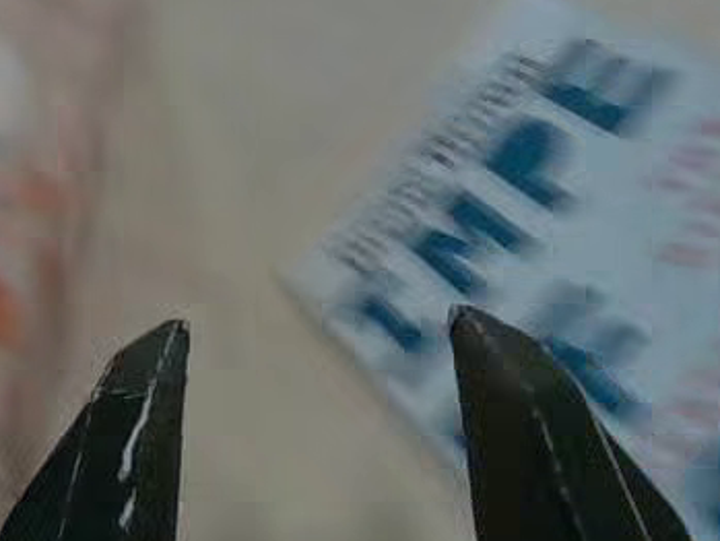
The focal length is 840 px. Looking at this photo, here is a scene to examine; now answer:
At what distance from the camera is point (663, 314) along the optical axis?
23.3cm

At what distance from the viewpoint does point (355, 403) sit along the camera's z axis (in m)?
0.282

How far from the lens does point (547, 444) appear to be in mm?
86

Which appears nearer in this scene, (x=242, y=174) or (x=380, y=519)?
(x=380, y=519)

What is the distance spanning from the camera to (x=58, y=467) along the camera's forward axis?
80 millimetres

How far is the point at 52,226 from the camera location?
34.9 cm

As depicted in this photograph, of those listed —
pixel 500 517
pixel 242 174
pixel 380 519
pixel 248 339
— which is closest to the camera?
pixel 500 517

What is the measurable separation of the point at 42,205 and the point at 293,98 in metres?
0.123

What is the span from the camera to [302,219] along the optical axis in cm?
33.9

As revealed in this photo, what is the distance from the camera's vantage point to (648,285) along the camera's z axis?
9.36 inches

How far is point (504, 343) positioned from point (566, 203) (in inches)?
6.54

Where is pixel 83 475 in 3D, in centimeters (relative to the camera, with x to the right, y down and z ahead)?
(-2.6, 2.0, 7.9)

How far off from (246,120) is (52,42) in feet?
0.347

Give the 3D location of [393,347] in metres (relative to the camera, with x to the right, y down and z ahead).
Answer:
(0.010, 0.024, 0.276)

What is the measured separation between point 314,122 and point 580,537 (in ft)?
1.008

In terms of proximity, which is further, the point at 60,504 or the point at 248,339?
the point at 248,339

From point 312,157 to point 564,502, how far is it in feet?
0.945

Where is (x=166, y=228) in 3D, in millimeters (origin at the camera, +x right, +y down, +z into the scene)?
(-87, -19, 370)

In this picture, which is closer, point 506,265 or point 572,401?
point 572,401

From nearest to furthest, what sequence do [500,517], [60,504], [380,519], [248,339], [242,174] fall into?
[60,504] → [500,517] → [380,519] → [248,339] → [242,174]

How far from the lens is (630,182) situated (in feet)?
0.828

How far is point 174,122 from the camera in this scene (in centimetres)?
40.8

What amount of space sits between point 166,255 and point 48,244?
50mm
